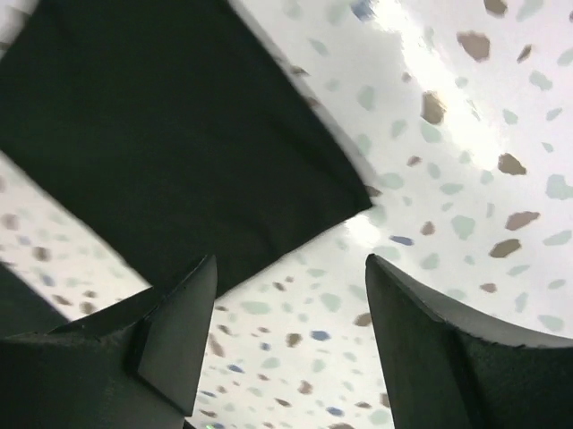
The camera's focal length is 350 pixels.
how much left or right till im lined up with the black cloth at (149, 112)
It's 0.098 meters left.

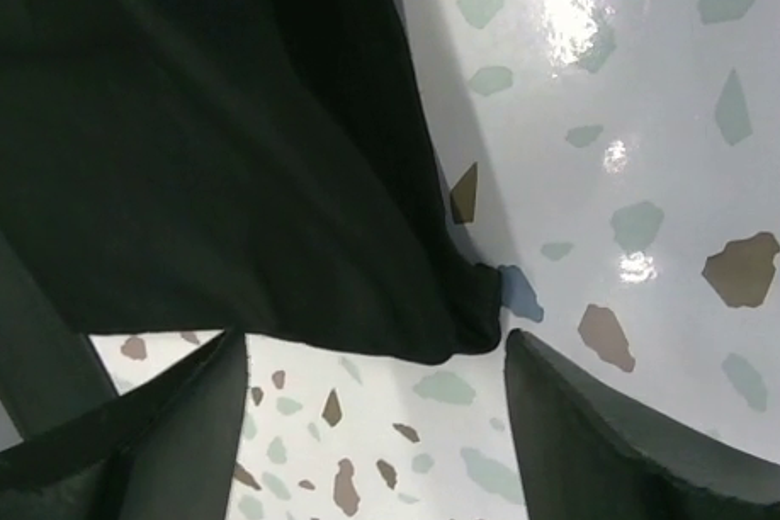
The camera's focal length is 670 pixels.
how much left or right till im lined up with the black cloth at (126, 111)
It's 0.075 meters left.

